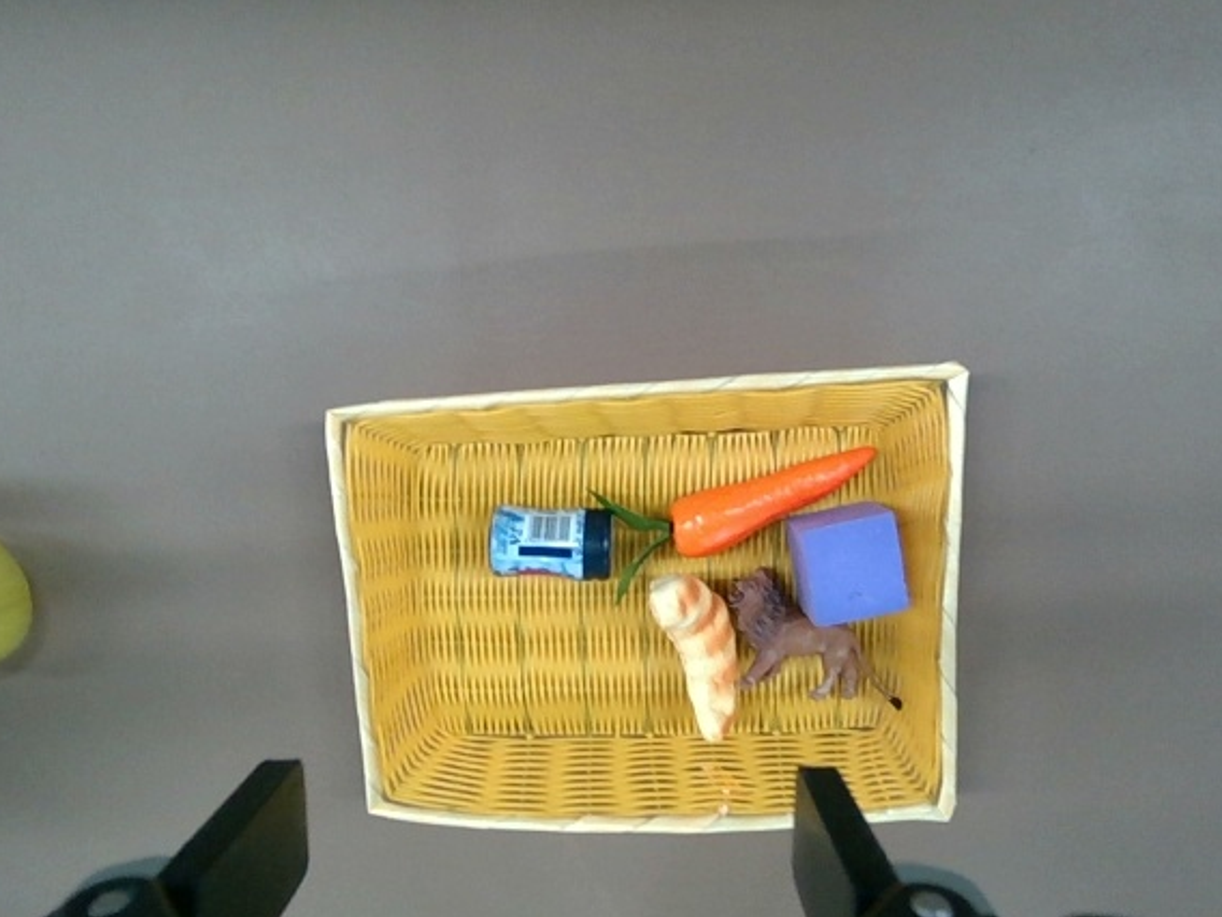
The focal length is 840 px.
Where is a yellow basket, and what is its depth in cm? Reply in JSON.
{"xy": [526, 704], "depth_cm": 60.2}
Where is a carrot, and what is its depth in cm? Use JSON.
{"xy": [711, 519], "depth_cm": 54.2}
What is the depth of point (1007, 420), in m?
0.547
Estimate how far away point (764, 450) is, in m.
0.559
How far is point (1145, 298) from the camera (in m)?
0.530
